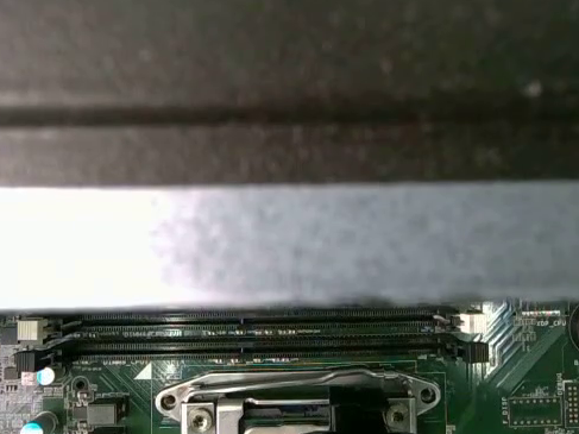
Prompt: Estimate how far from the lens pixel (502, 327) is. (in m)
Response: Estimated at 0.171 meters.

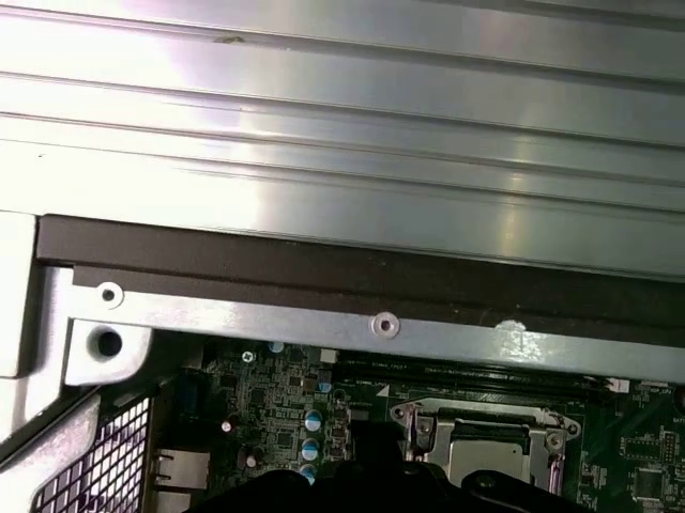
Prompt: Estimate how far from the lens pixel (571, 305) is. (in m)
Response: Estimated at 0.077 meters.

